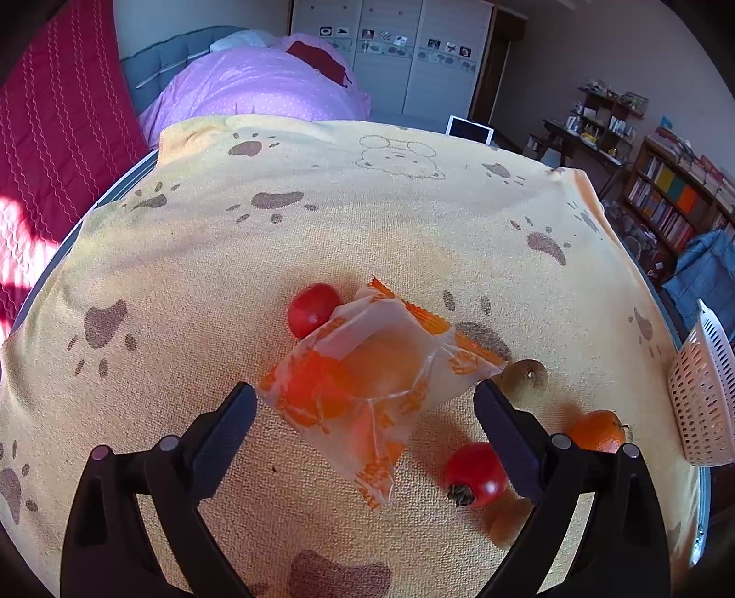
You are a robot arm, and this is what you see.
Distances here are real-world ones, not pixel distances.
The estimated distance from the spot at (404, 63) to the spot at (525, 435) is 149 inches.
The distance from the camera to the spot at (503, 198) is 10 inches.
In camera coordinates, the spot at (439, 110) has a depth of 113 inches.
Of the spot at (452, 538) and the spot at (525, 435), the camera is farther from the spot at (452, 538).
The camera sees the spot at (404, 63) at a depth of 96 inches.
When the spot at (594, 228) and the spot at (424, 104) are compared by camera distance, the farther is the spot at (424, 104).
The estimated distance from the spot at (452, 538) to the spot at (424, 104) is 151 inches.
